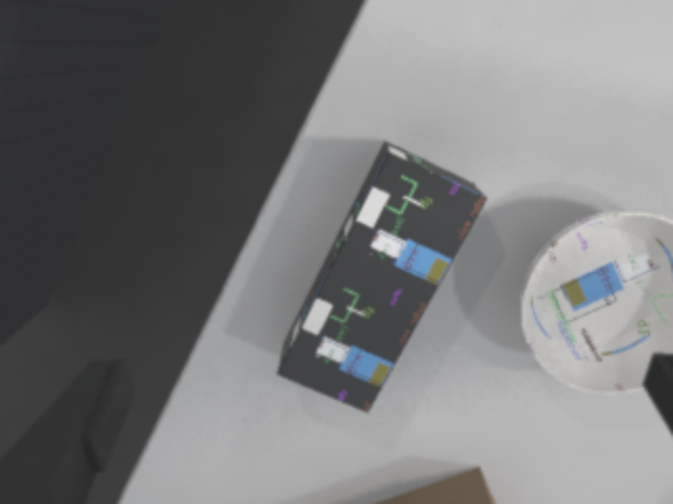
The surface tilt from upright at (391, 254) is 90°.
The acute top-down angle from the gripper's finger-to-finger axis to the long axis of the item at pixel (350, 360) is 64°.
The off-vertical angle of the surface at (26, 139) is 0°.
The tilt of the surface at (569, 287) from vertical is 90°.
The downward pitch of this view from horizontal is 70°.
